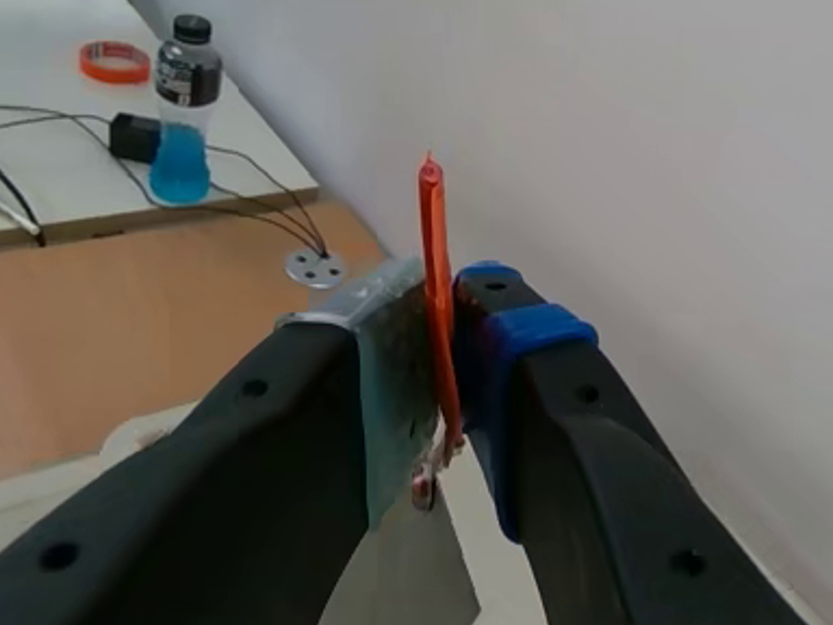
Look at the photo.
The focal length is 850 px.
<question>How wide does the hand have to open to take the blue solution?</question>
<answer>approximately 6.2 centimetres</answer>
